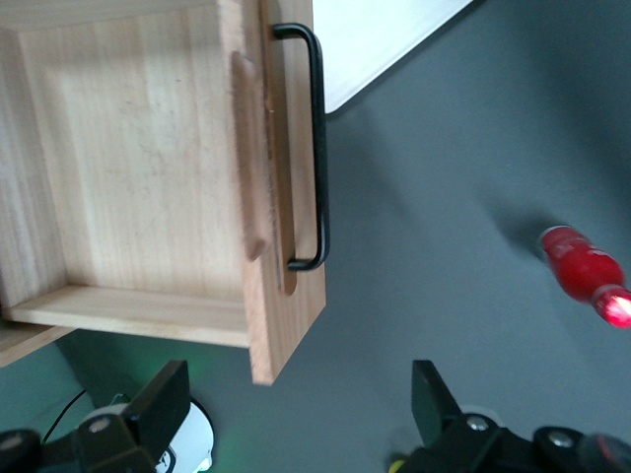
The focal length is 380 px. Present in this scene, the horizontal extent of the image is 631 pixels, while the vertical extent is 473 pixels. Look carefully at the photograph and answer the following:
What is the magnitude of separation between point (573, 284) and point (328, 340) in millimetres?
350

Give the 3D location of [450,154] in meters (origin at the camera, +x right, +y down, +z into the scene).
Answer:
(0.162, -0.103, 0.473)

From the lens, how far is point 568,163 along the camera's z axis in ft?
1.429

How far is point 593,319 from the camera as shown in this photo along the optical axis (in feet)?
1.532

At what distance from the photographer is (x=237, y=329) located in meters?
0.305

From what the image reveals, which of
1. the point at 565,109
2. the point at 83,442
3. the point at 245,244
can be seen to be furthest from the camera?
the point at 565,109

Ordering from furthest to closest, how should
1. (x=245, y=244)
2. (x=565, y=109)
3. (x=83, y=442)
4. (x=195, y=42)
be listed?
(x=565, y=109)
(x=195, y=42)
(x=245, y=244)
(x=83, y=442)

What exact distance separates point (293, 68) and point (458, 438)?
0.843ft

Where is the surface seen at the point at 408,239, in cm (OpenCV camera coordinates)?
(12.0, 0.4, 51.5)

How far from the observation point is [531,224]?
0.463m

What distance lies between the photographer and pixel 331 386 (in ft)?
2.021

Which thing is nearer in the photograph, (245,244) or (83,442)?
(83,442)

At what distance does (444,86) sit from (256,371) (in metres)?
0.388

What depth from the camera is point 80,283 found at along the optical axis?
421 millimetres

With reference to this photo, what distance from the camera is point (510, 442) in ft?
0.308

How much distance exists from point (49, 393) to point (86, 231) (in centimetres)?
71.2

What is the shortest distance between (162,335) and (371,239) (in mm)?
303

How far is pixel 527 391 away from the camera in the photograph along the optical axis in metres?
0.514

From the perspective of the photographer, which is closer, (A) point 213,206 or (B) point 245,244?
(B) point 245,244

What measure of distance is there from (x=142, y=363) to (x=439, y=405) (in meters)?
0.779

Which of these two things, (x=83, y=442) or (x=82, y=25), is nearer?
(x=83, y=442)

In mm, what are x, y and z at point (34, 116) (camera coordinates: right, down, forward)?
(-292, -123, 384)

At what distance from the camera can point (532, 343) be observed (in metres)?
0.497
